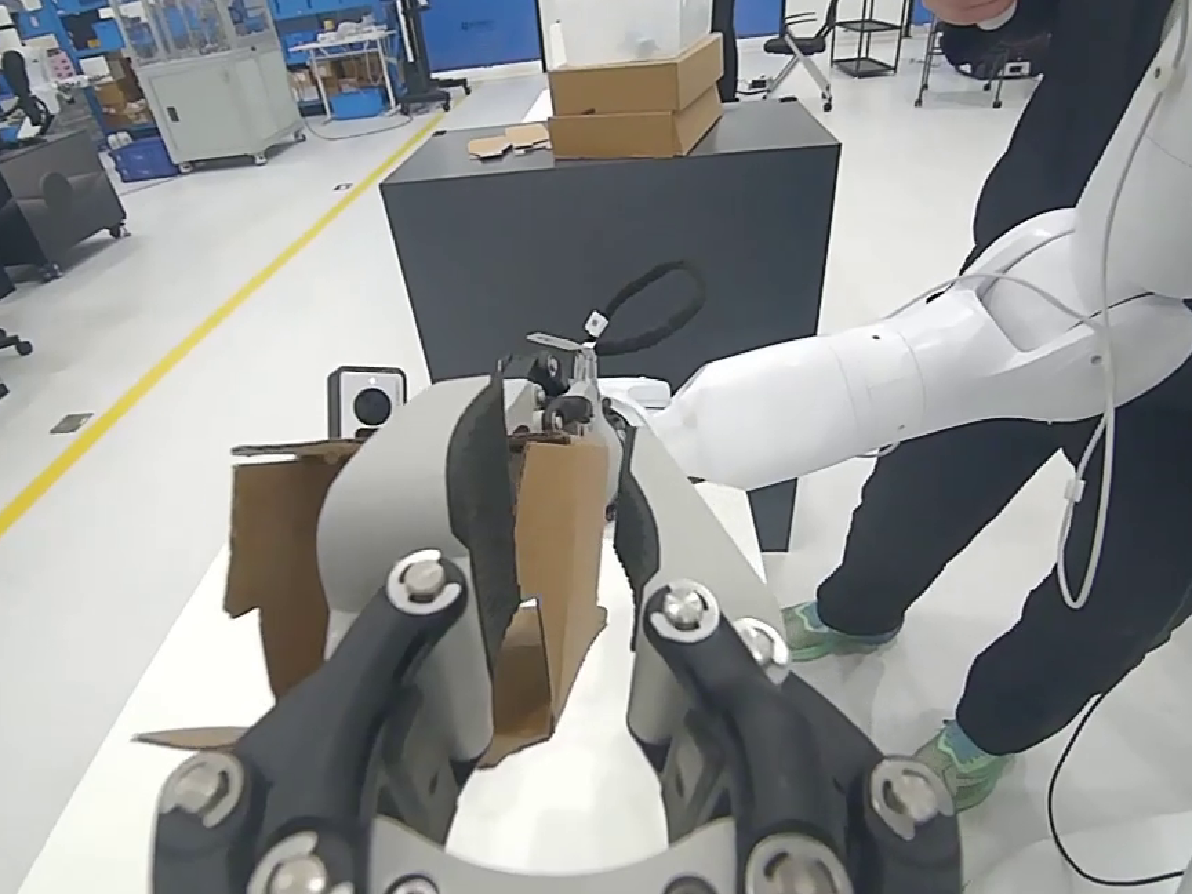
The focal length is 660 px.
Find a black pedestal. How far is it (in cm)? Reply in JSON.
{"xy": [509, 249], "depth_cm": 110.8}
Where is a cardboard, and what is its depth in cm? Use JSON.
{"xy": [644, 87], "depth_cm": 95.7}
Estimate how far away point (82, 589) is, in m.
1.644
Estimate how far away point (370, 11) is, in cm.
529.5
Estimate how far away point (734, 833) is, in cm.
6.5
